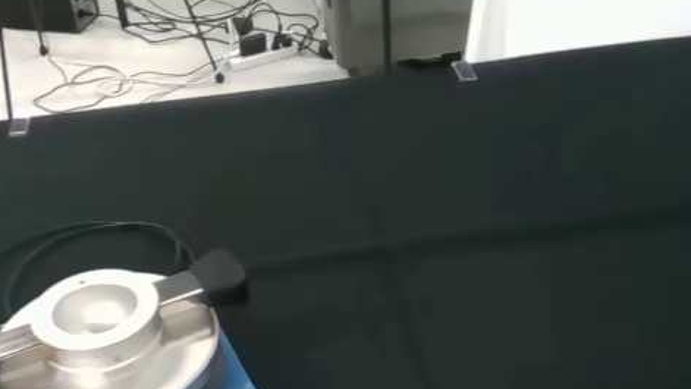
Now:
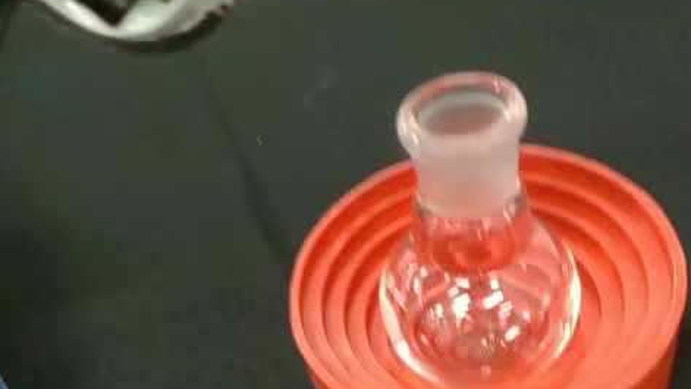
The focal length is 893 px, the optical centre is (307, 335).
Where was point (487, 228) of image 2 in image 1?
out of view
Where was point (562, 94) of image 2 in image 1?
out of view
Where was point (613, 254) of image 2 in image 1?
out of view
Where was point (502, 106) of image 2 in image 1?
out of view
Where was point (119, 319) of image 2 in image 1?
out of view
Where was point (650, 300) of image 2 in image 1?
out of view
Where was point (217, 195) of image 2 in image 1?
out of view
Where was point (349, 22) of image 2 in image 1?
[521, 374]
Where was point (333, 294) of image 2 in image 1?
out of view
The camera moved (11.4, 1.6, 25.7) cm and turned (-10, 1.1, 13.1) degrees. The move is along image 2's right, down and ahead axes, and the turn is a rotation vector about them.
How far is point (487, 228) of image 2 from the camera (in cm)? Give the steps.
Match in image 1: out of view, so can't triangulate
Depth by eye: about 19.8 cm
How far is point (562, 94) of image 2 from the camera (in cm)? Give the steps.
Match in image 1: out of view, so can't triangulate
Depth by eye: about 32.7 cm
